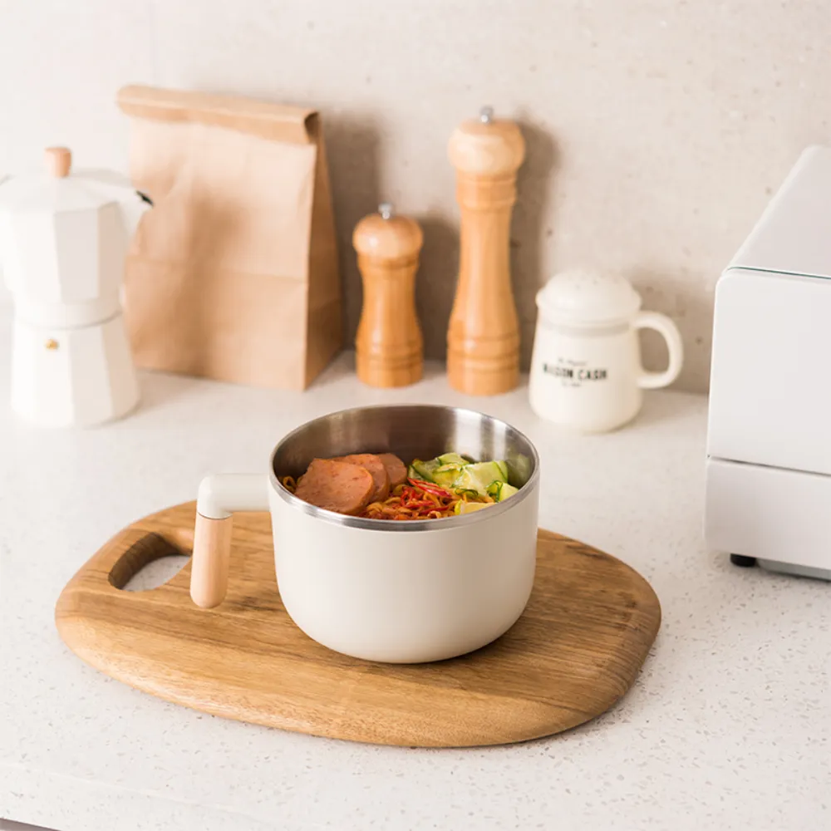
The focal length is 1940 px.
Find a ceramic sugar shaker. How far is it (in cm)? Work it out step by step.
Pixel: (595, 351)
Endpoints: (588, 431), (600, 273)
Span in the image = sqrt((600 - 588)^2 + (431 - 273)^2) = 158 px
Real span ≈ 11.7 cm
Distance = focal length * real span / span in the image = 1940 * 11.7 / 158 = 143.7 cm
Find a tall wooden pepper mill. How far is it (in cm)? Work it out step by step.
Pixel: (484, 257)
Endpoints: (482, 394), (487, 107)
Span in the image = sqrt((487 - 482)^2 + (394 - 107)^2) = 287 px
Real span ≈ 22.1 cm
Distance = focal length * real span / span in the image = 1940 * 22.1 / 287 = 149.4 cm
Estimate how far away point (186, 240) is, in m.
1.54
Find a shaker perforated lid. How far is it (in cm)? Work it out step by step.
Pixel: (587, 297)
Endpoints: (537, 297), (640, 298)
Span in the image = sqrt((640 - 537)^2 + (298 - 297)^2) = 103 px
Real span ≈ 7.5 cm
Distance = focal length * real span / span in the image = 1940 * 7.5 / 103 = 141.3 cm
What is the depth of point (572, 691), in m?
1.15
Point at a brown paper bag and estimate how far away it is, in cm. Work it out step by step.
Pixel: (230, 238)
Endpoints: (203, 94), (258, 383)
Span in the image = sqrt((258 - 203)^2 + (383 - 94)^2) = 294 px
Real span ≈ 23.1 cm
Distance = focal length * real span / span in the image = 1940 * 23.1 / 294 = 152.4 cm
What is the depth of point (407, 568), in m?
1.12
